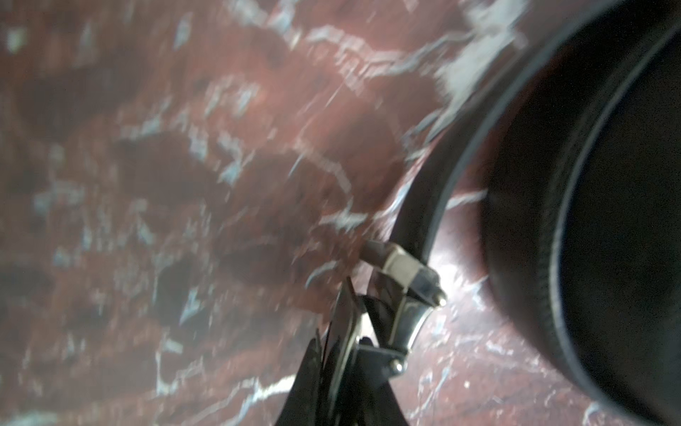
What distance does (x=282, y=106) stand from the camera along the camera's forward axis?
0.094 meters

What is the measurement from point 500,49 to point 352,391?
4.94 inches

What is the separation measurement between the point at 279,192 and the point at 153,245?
0.058 meters

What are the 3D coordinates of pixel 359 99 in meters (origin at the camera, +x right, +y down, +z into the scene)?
(0.008, -0.042, 0.095)

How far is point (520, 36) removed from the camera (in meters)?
0.093

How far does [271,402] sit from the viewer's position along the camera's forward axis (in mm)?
120

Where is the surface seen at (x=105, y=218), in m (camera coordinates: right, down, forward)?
(-0.097, 0.003, 0.099)

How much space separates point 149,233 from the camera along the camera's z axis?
0.101 m

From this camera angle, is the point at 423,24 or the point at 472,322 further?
the point at 472,322

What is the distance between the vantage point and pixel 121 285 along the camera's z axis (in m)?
0.105

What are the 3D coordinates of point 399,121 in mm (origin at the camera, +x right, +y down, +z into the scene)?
(24, -35, 97)

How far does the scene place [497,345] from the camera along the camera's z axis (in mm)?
120

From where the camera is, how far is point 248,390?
0.386 feet

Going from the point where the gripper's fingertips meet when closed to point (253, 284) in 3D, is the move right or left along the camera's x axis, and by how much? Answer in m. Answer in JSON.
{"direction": "left", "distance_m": 0.039}

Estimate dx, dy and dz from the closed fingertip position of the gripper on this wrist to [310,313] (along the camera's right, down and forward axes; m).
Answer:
(-0.014, -0.006, 0.016)

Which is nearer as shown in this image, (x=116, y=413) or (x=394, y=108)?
(x=394, y=108)

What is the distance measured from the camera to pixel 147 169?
0.096 m

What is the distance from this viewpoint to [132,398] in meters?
0.115

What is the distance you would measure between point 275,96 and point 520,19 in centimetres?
9.9

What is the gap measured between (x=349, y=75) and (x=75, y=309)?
0.152 meters

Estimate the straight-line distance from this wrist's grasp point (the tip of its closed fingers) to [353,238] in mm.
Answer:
41

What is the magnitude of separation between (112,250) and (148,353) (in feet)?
0.157

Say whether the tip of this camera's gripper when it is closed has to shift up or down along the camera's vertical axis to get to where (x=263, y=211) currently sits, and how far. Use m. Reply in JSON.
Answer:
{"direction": "up", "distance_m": 0.051}

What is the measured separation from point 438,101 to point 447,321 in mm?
94
